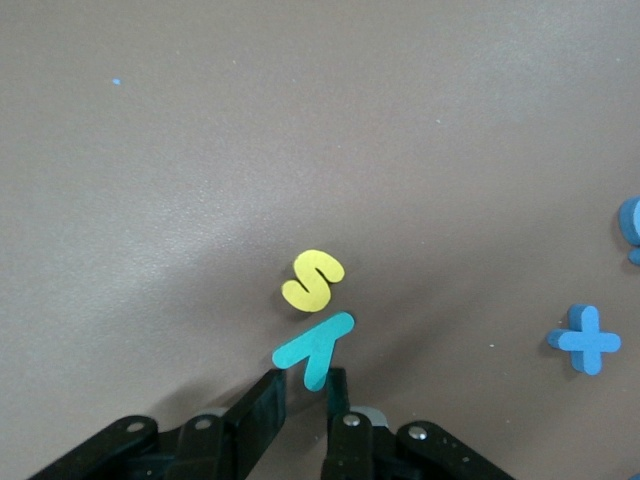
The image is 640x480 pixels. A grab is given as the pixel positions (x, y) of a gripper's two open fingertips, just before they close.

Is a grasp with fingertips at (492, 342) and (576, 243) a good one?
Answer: No

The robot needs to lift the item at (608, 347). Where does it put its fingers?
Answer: [[575, 402], [589, 274]]

